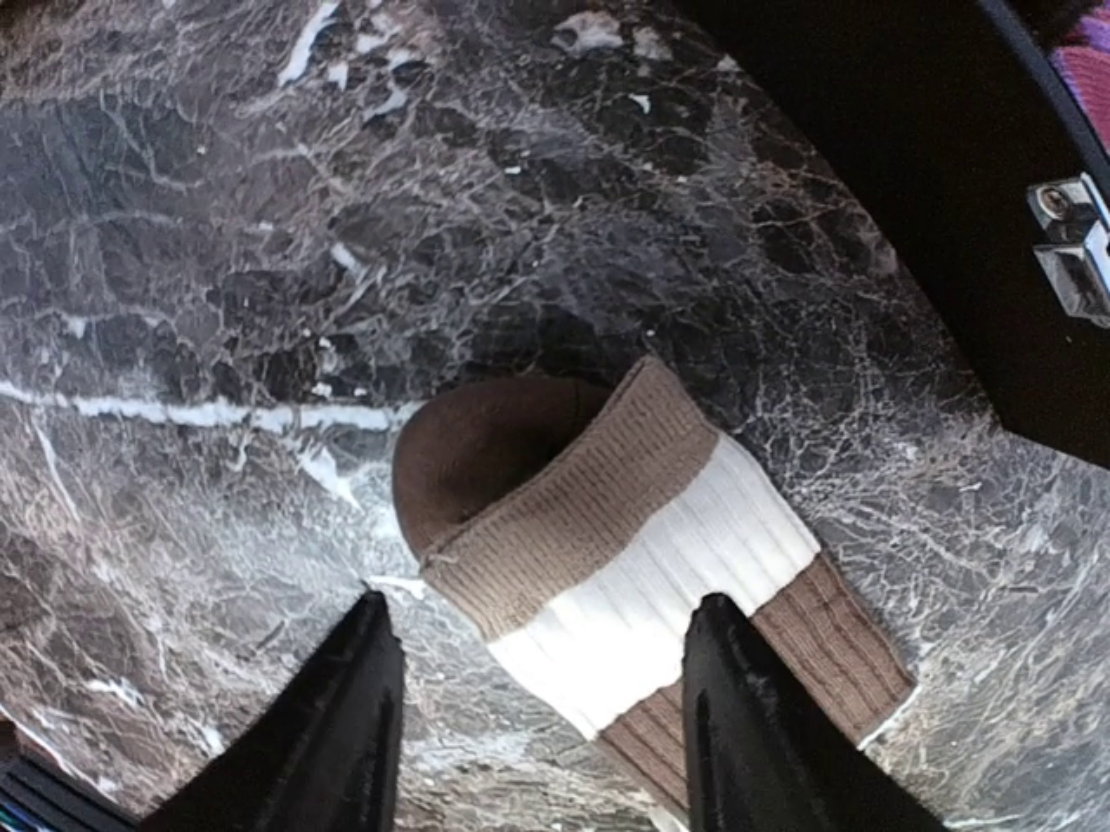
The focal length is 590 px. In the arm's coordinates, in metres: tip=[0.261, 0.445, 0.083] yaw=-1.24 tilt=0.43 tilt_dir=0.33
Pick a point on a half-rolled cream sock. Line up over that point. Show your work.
Half-rolled cream sock: pixel (642, 512)
Going straight down, the gripper lands at: (546, 523)
Gap right in the picture ≈ 0.021 m
Gap up in the picture ≈ 0.000 m
Picture right, in the arm's axes = (cos(yaw), sin(yaw)) = (cos(-1.24), sin(-1.24)) = (0.325, -0.946)
Picture up, in the arm's axes = (-sin(yaw), cos(yaw)) = (0.946, 0.325)
Move = gap right × picture right + gap up × picture up = 0.021 × (0.325, -0.946) + 0.000 × (0.946, 0.325) = (0.007, -0.020) m
Goal = tip + move = (0.261, 0.445) + (0.007, -0.020) = (0.268, 0.425) m
Length of the move = √(0.007² + (-0.020)²) = 0.021 m
Already lined up (within 0.02 m)? 0.021 ≥ 0.02, so no
